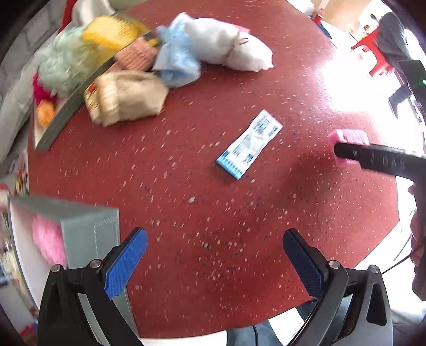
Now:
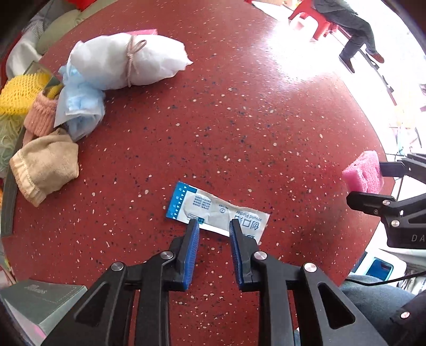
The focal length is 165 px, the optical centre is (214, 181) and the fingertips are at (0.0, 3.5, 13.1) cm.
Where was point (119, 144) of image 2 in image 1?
[203, 104]
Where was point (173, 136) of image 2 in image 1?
[248, 113]
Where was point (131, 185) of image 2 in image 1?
[206, 134]
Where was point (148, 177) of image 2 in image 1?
[223, 134]
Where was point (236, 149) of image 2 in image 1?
[289, 138]
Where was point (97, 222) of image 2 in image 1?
[163, 154]
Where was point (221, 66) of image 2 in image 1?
[291, 77]
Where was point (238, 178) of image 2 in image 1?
[285, 157]
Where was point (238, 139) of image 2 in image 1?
[292, 132]
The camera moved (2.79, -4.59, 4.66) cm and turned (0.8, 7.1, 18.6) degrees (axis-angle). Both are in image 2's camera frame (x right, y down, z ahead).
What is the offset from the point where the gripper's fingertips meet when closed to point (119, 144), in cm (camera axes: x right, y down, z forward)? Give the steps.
Same point in image 1: (203, 104)
Lens distortion: too large to triangulate
Depth by eye ≈ 14.0 cm
Right of the camera ≈ -9.4 cm
Down from the camera ≈ -3.7 cm
Offset = (right, down, depth) − fingertips = (-9.4, -3.7, 14.0) − (0.0, 3.5, 13.1) = (-9.4, -7.2, 0.9) cm
Between the fingers? no
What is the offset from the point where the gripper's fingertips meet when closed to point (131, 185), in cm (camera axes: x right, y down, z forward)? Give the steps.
Same point in image 1: (206, 134)
Lens distortion: small
Without the rotation = (206, 134) rotated by (-0.8, -7.1, -18.6) degrees = (171, 144)
Disparity in y = 144 − 185 = -41 px
Pixels from centre = 144 − 181 = -37 px
Depth = (focal length × move down − pixels from centre × move ahead) ÷ disparity = (165 × (-4.59) − (-37) × 4.66) ÷ (-41) = (-757.35 − (-172.42)) ÷ (-41) = -584.93 ÷ (-41) = 14.3 cm
Right of the camera ≈ -8.0 cm
Down from the camera ≈ 0.3 cm
Offset = (right, down, depth) − fingertips = (-8.0, 0.3, 14.3) − (0.0, 3.5, 13.1) = (-8.0, -3.2, 1.2) cm
Between the fingers? no
